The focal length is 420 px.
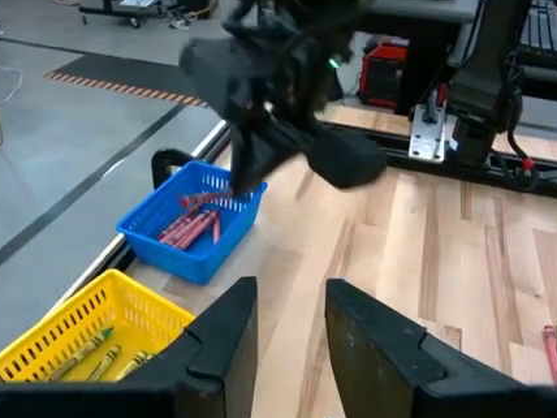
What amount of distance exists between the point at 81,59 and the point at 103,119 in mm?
1105

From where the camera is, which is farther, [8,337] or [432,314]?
[8,337]

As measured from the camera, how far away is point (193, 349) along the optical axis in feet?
0.217

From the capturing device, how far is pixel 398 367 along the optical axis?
2.56 inches

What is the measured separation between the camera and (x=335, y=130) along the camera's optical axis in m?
0.293

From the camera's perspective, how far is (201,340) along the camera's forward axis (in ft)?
0.228

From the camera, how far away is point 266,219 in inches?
21.59

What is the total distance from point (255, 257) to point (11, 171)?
2.101 metres

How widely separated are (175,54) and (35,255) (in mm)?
2311

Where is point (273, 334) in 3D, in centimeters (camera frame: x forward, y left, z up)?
(41.1, 0.5, -12.3)

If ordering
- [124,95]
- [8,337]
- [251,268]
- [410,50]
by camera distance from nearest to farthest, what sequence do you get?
[251,268], [410,50], [8,337], [124,95]

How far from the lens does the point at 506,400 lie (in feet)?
0.141

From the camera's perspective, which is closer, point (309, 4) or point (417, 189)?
point (309, 4)

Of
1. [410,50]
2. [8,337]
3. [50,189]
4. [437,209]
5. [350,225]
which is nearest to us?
[350,225]

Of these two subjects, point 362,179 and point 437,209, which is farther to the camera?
point 437,209

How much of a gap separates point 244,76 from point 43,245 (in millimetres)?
1716

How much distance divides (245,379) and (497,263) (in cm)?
50.1

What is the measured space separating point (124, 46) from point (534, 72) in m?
3.458

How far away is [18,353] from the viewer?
1.066 feet

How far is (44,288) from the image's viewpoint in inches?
58.68

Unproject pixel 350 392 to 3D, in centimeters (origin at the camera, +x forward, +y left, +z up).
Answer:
(8.6, -1.5, -3.8)

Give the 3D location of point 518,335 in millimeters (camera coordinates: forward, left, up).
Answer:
(423, -237, -125)

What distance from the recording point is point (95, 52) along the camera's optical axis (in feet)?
11.167
